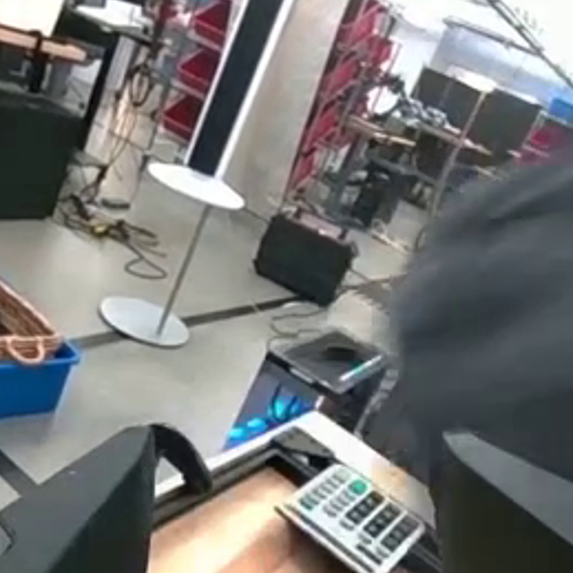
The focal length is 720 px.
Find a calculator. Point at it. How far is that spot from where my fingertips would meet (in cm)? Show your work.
Where the fingertips would meet: pixel (301, 465), depth ≈ 11.0 cm
Calculator: pixel (341, 509), depth ≈ 74.2 cm
Forward = object depth - fingertip depth = 74.2 - 11.0 = 63.2 cm
Right of the fingertips ≈ 10.1 cm
Down from the fingertips ≈ 15.7 cm
Distance = sqrt(forward^2 + right^2 + down^2) = sqrt(63.2^2 + 10.1^2 + 15.7^2) = 65.9 cm
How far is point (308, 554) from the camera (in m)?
0.70
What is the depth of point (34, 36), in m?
3.32
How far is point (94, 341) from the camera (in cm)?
276.5
